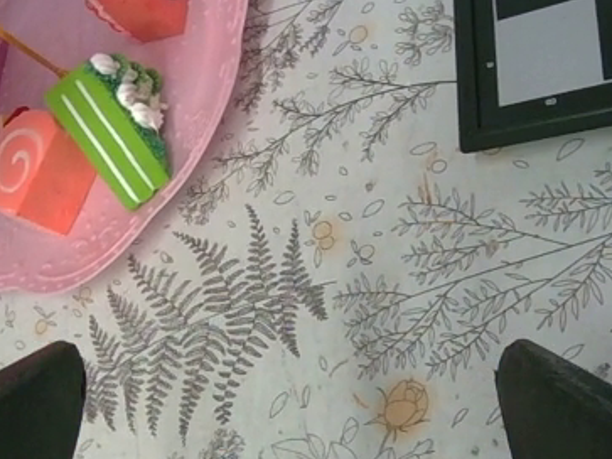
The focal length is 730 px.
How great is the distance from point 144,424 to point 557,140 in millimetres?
216

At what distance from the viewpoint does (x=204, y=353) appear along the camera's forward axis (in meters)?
0.33

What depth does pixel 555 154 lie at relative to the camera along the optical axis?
275 millimetres

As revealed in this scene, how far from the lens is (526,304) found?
0.26 metres

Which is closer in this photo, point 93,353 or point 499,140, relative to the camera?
point 499,140

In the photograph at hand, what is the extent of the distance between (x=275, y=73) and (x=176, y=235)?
0.302 feet

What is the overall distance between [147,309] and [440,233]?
0.490 ft

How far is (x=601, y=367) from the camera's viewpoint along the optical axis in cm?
24.4

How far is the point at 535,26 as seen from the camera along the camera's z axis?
27.3 cm

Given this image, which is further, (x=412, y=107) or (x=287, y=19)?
(x=287, y=19)

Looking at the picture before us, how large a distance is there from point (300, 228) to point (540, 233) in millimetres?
103

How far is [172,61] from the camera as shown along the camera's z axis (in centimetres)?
39.0

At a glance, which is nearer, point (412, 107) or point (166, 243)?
point (412, 107)

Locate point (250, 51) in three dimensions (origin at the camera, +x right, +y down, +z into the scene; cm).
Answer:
(-2.8, -8.8, 36.9)

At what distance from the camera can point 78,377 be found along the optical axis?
0.15 meters

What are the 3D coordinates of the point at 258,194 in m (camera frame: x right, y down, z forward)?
(-0.022, -0.016, 0.339)

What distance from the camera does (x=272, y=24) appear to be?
1.205ft

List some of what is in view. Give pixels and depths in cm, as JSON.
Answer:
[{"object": "stand", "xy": [196, 41], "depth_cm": 38.7}]
